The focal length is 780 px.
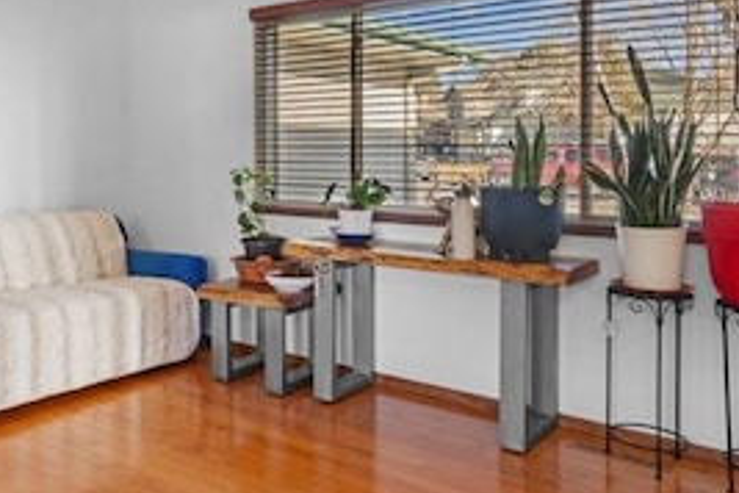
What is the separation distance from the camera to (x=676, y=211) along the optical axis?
3.22 metres

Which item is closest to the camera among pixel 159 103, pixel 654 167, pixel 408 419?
pixel 654 167

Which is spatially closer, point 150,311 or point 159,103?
point 150,311

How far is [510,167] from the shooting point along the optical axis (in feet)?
12.4

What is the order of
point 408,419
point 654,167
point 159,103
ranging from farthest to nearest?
point 159,103 → point 408,419 → point 654,167

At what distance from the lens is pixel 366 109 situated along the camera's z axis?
13.7ft

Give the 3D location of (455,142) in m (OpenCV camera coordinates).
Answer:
(0.38, -0.51, 3.92)

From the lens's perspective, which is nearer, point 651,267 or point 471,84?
point 651,267

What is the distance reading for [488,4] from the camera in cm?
375

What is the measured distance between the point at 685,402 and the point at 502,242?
924 mm

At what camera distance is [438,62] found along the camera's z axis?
3920 millimetres

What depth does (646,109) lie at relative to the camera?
3.28m

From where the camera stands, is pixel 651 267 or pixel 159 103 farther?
pixel 159 103

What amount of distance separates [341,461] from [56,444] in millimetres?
1164

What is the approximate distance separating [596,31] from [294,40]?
1582 mm

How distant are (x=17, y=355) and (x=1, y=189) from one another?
1279 millimetres

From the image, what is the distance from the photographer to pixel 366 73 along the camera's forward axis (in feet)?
13.6

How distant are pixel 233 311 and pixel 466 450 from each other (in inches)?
60.4

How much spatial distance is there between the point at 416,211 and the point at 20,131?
7.61 feet

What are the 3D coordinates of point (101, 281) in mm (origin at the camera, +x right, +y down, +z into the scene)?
(-1529, 205, 4285)

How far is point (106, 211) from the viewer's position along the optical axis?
477 cm

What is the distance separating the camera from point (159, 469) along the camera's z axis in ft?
9.82

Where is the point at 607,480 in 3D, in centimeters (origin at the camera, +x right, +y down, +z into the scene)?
(81, 83, 326)
